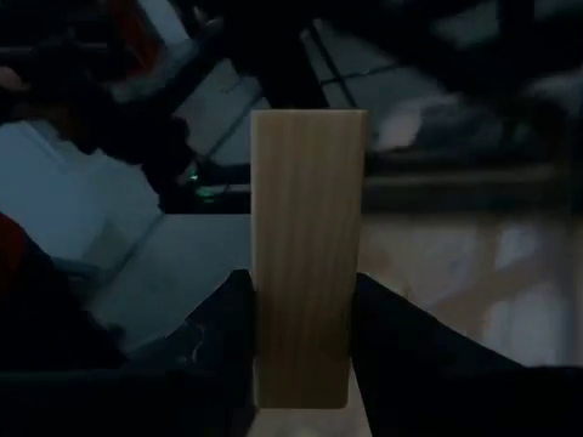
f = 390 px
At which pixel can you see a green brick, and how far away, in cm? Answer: No green brick in view, so I can't say.
